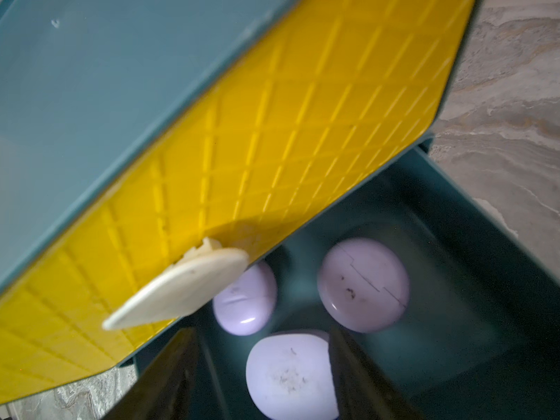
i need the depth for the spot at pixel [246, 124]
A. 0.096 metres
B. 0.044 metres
B
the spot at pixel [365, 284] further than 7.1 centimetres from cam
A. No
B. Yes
B
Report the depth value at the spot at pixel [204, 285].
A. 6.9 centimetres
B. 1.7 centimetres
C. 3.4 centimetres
A
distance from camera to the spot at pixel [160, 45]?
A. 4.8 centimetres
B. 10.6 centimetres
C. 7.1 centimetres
A
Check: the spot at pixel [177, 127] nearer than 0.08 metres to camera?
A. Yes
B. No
A
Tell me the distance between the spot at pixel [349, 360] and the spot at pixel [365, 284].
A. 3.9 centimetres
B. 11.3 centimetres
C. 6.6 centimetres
C
